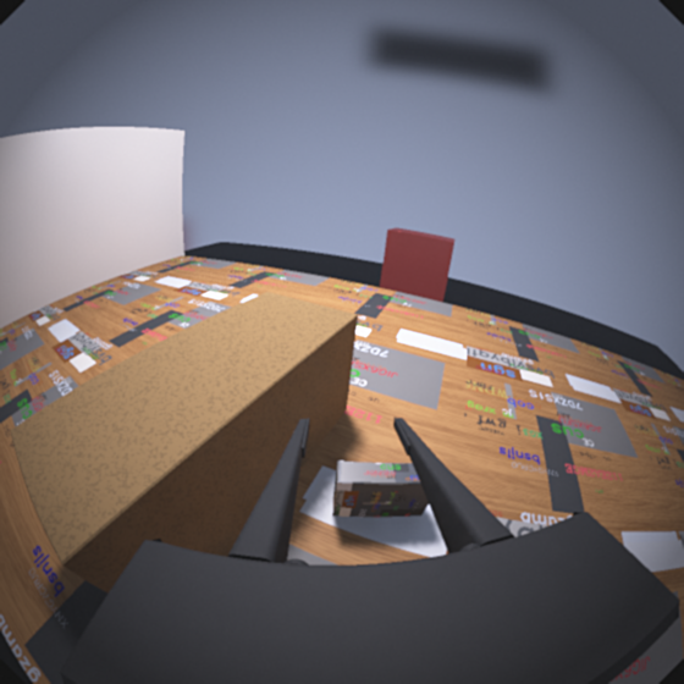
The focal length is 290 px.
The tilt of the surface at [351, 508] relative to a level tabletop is 90 deg.
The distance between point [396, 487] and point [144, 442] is 14.8 cm.
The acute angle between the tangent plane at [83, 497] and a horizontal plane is 0 deg.
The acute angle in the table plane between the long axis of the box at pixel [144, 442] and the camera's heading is 23 deg.
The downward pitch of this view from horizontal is 28 deg.
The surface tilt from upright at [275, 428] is 0 deg.
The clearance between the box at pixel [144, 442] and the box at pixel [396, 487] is 3.6 cm.
